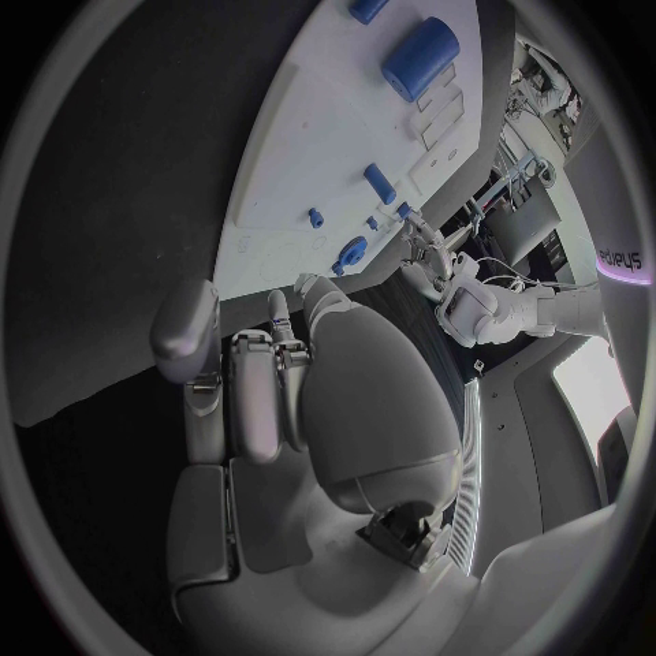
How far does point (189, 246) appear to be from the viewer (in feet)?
0.436

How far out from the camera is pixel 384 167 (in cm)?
17.6

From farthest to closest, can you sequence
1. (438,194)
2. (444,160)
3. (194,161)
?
(438,194) > (444,160) > (194,161)

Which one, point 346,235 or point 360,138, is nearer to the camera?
point 360,138

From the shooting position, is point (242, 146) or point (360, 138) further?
point (360, 138)

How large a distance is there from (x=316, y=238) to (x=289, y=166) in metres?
0.125

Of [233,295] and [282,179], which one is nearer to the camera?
[282,179]

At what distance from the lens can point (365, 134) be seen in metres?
0.125

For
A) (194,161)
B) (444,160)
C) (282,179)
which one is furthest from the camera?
(444,160)

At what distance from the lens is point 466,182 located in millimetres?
378

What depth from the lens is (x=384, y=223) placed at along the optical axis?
31.9 centimetres

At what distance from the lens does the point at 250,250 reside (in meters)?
0.181

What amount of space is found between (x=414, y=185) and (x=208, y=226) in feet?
1.002

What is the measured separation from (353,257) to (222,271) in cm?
23.2

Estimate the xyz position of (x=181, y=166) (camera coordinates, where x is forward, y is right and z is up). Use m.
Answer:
(0.081, -0.093, 0.085)

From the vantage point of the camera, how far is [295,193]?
0.140 metres

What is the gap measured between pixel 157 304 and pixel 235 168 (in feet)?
0.453

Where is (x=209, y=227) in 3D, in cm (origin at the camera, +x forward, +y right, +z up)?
(13.4, -9.9, 7.0)

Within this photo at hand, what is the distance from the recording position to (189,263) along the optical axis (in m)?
0.145

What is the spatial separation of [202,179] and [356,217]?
20.2cm

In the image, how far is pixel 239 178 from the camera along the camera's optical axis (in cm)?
11.0

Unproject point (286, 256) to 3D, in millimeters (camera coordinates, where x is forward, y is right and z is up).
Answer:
(230, -48, 74)

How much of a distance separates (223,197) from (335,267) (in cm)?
24.3
